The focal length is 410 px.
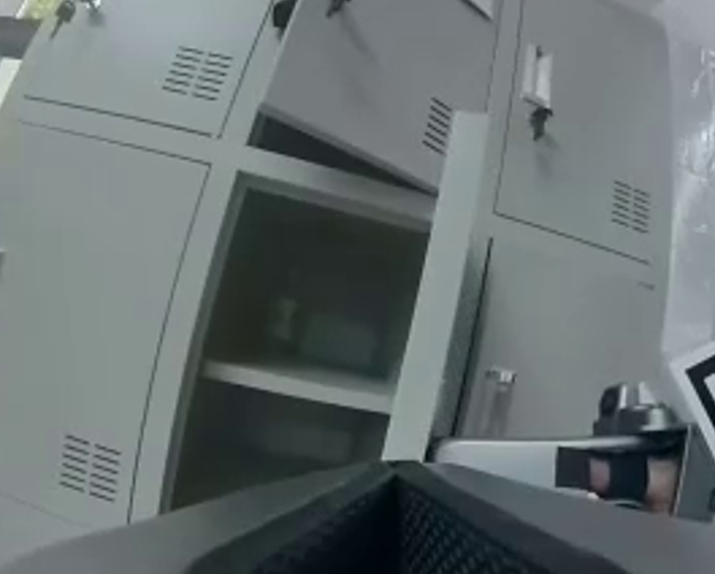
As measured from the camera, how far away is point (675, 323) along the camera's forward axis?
58.2 centimetres

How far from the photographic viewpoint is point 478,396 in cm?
44.4

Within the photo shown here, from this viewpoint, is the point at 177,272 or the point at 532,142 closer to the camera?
the point at 177,272

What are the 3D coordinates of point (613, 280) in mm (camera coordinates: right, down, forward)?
(335, -5, 480)

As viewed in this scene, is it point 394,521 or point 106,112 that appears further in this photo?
point 106,112

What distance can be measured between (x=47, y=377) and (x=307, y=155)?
0.37 m

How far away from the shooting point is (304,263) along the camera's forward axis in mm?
759

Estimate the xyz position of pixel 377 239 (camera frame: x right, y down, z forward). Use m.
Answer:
(0.038, -0.090, 0.769)

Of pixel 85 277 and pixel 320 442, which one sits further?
pixel 320 442

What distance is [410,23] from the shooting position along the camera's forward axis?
40.3cm

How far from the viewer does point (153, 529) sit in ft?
0.23

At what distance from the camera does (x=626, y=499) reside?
0.539 ft

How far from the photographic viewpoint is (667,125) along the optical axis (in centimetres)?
51.3

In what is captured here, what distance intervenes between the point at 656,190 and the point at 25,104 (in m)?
0.85

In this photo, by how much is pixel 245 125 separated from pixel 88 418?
0.36m

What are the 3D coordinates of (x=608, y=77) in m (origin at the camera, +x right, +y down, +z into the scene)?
(0.373, -0.312, 0.501)

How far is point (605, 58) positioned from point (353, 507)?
68.7 cm

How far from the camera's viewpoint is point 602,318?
0.47m

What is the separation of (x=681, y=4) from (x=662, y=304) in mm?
1570

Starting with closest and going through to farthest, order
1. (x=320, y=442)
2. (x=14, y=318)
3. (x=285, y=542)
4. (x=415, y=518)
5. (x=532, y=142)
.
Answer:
(x=285, y=542) → (x=415, y=518) → (x=14, y=318) → (x=532, y=142) → (x=320, y=442)

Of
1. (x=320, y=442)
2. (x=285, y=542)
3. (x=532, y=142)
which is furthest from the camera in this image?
(x=320, y=442)

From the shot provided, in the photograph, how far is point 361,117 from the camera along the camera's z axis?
37.7 cm

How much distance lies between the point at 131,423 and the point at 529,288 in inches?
18.37
